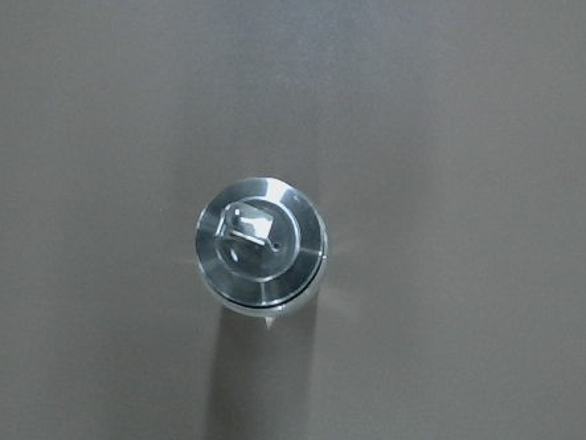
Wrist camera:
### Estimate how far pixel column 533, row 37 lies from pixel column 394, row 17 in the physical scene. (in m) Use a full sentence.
Between pixel column 394, row 17 and pixel column 533, row 37, the distance is 0.100 m.

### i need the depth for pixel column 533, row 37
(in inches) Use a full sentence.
The camera is separated from pixel column 533, row 37 by 16.9 in.

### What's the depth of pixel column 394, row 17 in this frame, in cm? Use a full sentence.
From where the picture was taken, pixel column 394, row 17 is about 43.1 cm away.

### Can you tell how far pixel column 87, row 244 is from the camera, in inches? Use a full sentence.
The range from the camera to pixel column 87, row 244 is 16.0 in.

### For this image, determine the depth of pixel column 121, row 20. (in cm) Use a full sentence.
Pixel column 121, row 20 appears at a camera distance of 42.8 cm.

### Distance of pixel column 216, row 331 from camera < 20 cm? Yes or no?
No

